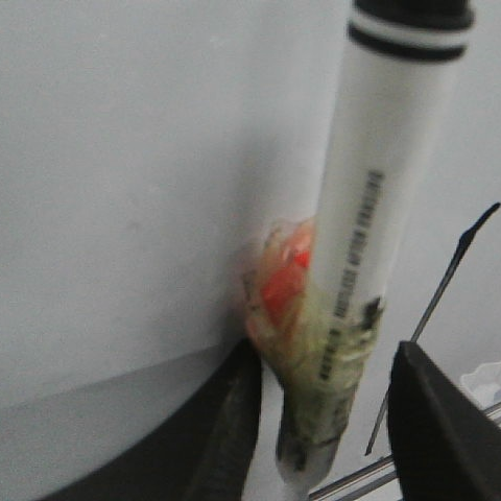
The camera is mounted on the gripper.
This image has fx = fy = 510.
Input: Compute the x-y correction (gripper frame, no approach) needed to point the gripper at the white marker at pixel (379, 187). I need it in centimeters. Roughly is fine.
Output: right: 1 and up: 5
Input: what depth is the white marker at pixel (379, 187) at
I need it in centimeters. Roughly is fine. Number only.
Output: 8
